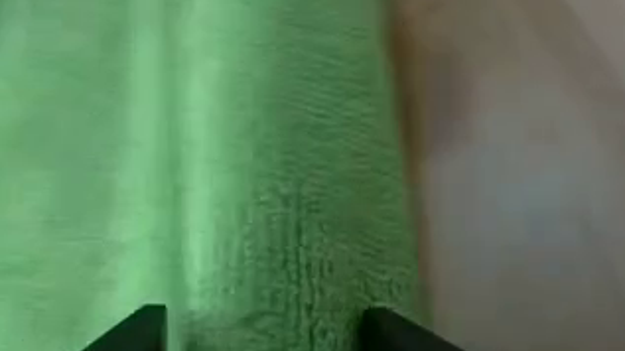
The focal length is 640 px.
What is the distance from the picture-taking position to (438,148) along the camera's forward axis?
133 millimetres

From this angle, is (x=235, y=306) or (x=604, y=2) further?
(x=604, y=2)

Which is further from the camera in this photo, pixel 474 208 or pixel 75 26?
pixel 75 26

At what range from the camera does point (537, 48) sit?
0.133 meters

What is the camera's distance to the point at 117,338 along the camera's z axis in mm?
86

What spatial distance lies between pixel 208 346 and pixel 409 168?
0.189 ft

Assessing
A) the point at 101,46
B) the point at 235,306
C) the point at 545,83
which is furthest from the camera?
the point at 101,46

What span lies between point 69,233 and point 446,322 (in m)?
0.094

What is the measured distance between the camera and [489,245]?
0.124m

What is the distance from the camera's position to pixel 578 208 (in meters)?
0.121

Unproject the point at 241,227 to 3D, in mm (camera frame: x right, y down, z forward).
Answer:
(-12, 9, 104)

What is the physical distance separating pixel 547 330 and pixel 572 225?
1.9 cm

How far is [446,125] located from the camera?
135 millimetres

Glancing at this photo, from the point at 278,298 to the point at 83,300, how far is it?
2.74 inches

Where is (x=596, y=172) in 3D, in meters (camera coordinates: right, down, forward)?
(0.050, 0.000, 0.122)

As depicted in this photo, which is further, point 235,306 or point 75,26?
point 75,26

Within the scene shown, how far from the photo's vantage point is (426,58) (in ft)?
0.461

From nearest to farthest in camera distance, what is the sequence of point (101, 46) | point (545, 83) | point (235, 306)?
point (235, 306) → point (545, 83) → point (101, 46)

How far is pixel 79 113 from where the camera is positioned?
16.7cm

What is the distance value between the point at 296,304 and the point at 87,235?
75 mm

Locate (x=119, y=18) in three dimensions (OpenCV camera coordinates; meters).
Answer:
(-0.053, -0.042, 0.171)

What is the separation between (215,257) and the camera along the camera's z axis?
0.337ft

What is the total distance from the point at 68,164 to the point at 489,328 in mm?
110
